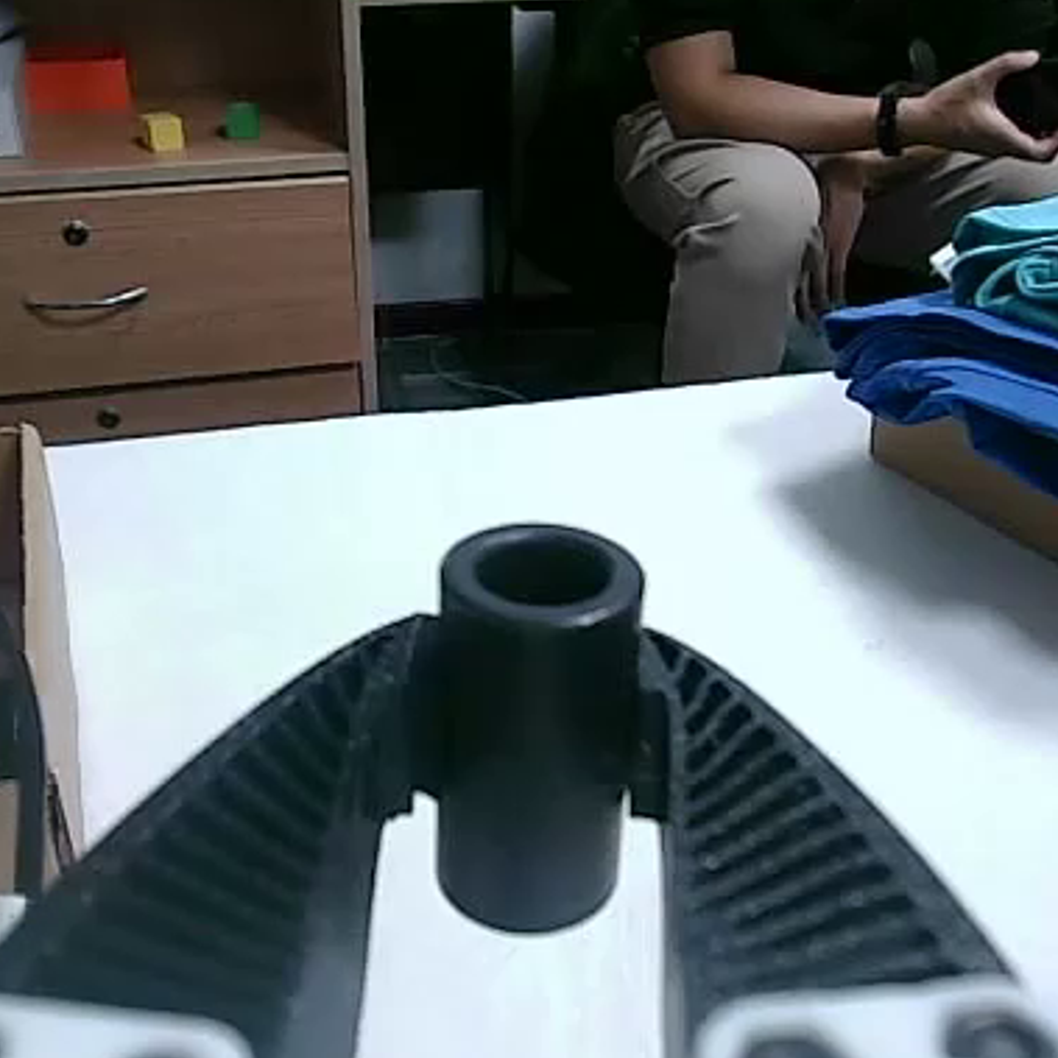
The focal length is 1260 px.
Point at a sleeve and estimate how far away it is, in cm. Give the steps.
Position in the image: (537, 766)
Edge pixels: (527, 934), (540, 526)
Apparent span = √((540 − 527)² + (934 − 526)²) = 408 px
Physical span ≈ 4.2 cm
Distance from the camera = focal length × physical span ÷ apparent span = 1260 × 4.2 ÷ 408 = 13.0 cm
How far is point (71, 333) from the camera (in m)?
1.060
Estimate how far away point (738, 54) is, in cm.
136.7
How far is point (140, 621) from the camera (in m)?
0.355
